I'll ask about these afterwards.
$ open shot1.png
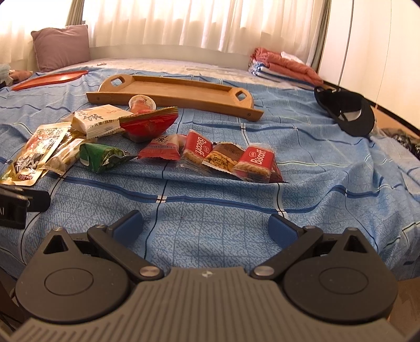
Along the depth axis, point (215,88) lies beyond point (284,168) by 0.343 m.
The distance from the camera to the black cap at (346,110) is 0.630 m.
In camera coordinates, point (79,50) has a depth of 1.213 m.
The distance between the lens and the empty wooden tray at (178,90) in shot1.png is 0.492 m.
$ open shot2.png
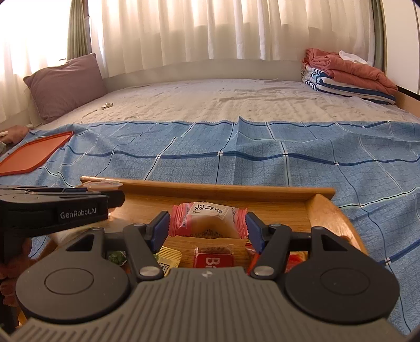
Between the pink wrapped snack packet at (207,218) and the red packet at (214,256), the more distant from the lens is the red packet.
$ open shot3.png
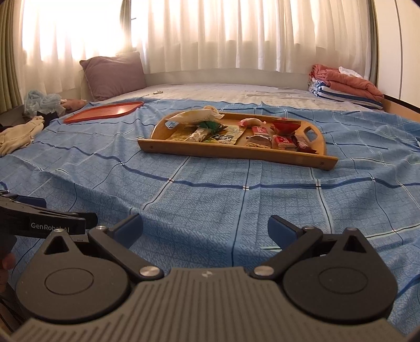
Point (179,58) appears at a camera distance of 1.593 m.
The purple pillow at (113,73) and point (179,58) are 0.617 m apart.
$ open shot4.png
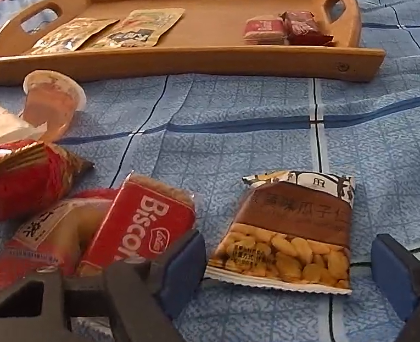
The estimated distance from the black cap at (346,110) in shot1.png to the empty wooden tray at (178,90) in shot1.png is 0.658 m.
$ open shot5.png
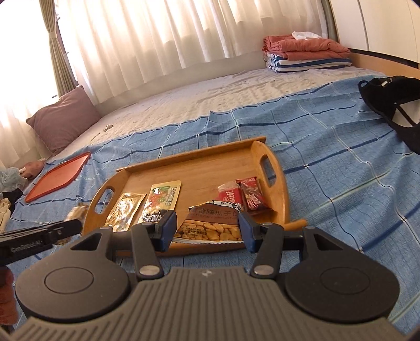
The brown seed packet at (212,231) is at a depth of 0.134 m.
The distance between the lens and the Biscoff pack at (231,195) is 0.302 m.
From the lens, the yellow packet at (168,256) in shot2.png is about 0.173 m away.
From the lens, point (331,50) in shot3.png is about 1.228 m away.
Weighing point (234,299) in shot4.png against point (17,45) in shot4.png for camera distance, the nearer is point (234,299) in shot4.png.
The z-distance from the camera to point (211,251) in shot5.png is 0.237 m.
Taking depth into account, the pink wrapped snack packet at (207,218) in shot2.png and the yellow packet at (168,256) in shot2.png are 0.070 m apart.
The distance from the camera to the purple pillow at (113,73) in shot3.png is 1.329 m.
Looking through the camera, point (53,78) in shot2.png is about 0.884 m away.
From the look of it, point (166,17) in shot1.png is 1.319 m from the camera.
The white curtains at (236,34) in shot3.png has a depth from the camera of 1.374 m.
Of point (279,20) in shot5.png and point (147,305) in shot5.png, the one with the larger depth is point (279,20) in shot5.png.
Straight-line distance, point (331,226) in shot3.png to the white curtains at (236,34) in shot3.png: 1.688 m.
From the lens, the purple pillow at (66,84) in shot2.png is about 0.989 m away.
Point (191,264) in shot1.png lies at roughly 0.115 m from the camera.
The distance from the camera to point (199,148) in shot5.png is 0.485 m.
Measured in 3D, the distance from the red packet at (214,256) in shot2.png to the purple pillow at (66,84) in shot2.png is 1.431 m.
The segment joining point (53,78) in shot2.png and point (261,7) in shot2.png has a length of 1.422 m.
